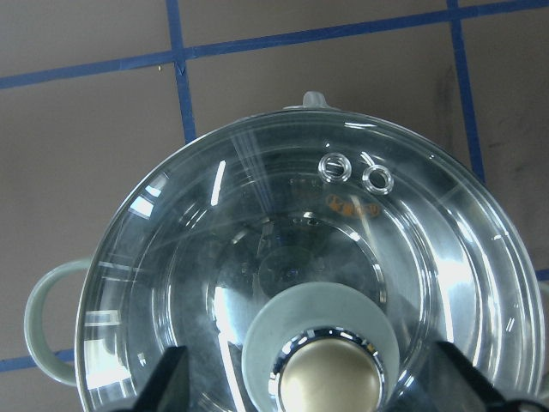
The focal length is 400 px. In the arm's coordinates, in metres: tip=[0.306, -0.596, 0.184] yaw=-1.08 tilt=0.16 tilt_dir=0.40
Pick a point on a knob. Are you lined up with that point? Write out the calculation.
Knob: pixel (330, 381)
Going straight down, the gripper lands at: (306, 352)
Offset right in the picture ~ 0.007 m
Offset up in the picture ~ -0.005 m
Picture right, in the arm's axes = (cos(yaw), sin(yaw)) = (cos(-1.08), sin(-1.08)) = (0.471, -0.882)
Picture up, in the arm's axes = (-sin(yaw), cos(yaw)) = (0.882, 0.471)
Move = offset right * picture right + offset up * picture up = 0.007 * (0.471, -0.882) + (-0.005) * (0.882, 0.471) = (-0.001, -0.009) m
New position = tip + move = (0.306, -0.596) + (-0.001, -0.009) = (0.305, -0.605) m
Distance to move = sqrt((-0.001)**2 + (-0.009)**2) = 0.009 m
Lined up (within 0.02 m)? 0.009 < 0.02, so yes
